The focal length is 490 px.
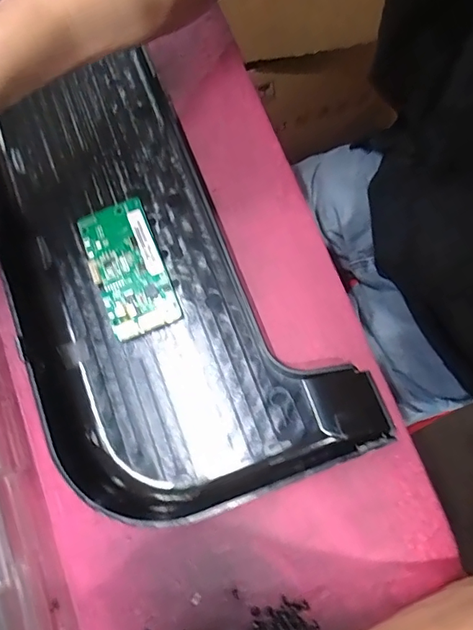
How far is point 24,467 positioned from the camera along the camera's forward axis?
317 mm

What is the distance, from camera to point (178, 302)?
0.33 metres

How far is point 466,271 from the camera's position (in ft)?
1.16

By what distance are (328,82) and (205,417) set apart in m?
0.61

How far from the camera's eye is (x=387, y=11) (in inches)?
12.85

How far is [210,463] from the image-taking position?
0.30 m

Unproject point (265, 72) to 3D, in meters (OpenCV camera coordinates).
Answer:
(0.041, -0.334, 0.669)

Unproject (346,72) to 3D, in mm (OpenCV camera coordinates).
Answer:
(163, -361, 723)

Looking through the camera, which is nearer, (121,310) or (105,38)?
(105,38)

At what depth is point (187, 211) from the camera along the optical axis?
0.35 m

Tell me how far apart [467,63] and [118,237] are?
26.4 cm

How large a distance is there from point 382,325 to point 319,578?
0.31 meters

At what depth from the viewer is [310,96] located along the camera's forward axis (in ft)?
2.45

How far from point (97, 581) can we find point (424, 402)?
1.275ft

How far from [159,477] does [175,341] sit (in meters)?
0.09

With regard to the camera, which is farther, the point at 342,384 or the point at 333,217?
the point at 333,217

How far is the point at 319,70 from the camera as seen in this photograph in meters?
0.71

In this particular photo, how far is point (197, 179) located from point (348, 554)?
0.884 feet

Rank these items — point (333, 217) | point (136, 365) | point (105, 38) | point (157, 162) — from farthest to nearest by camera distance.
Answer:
point (333, 217), point (157, 162), point (136, 365), point (105, 38)

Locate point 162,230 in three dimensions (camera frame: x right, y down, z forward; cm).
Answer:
(-5.2, -6.0, 34.6)

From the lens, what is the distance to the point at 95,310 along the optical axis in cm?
34.2

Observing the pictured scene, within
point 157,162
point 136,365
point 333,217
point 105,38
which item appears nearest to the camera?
point 105,38

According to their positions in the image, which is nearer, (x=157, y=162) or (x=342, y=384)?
(x=342, y=384)
